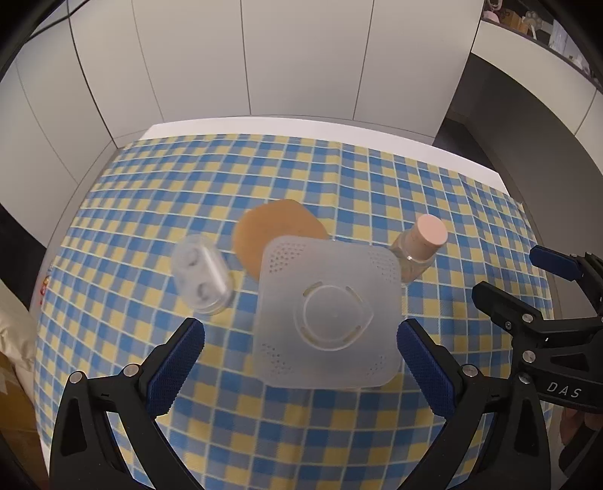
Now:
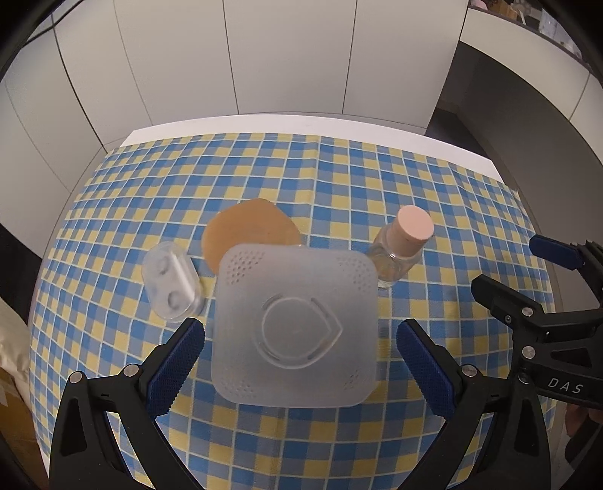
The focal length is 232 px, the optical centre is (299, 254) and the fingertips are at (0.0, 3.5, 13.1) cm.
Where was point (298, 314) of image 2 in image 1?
[336, 300]
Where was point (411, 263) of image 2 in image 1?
[425, 266]
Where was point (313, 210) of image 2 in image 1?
[337, 213]
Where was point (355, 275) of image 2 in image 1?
[383, 268]
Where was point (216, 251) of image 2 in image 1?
[249, 245]
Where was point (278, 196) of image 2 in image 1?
[304, 198]
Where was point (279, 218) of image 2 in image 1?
[308, 217]
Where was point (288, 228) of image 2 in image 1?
[316, 227]
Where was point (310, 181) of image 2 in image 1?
[334, 186]
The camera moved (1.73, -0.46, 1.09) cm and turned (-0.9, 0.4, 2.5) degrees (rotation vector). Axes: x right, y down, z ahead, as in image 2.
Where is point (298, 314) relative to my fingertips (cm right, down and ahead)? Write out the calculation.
In image 1: (336, 300)
Lens distortion: small
With the camera's turn undone = (336, 300) rotated by (0.9, -0.4, -2.5) degrees = (336, 295)
Shift in x = 336 − 298 = 38 px
Pixels from centre = 336 − 299 = 37 px
Depth = (focal length × move right − pixels from centre × move ahead) / shift = (232 × 1.73 − 37 × 1.09) / 38 = (401.36 − 40.33) / 38 = 361.03 / 38 = 9.5 cm
Right of the camera = (x − centre x) × depth / focal length = (298 − 299) × 9.5 / 232 = 0.0 cm
Down from the camera = (y − centre y) × depth / focal length = (314 − 254) × 9.5 / 232 = 2.5 cm
Offset = (right, down, depth) − fingertips = (0.0, 2.5, 9.5) − (0.0, 3.5, 13.1) = (0.0, -1.0, -3.6) cm
Between the fingers? no
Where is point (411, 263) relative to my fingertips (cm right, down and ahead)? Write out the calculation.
In image 1: (425, 266)
Lens distortion: too large to triangulate
Depth by eye ≈ 11.7 cm
Right of the camera ≈ 6.1 cm
Down from the camera ≈ 0.5 cm
Offset = (right, down, depth) − fingertips = (6.1, 0.5, 11.7) − (0.0, 3.5, 13.1) = (6.1, -3.0, -1.4) cm
Between the fingers? no
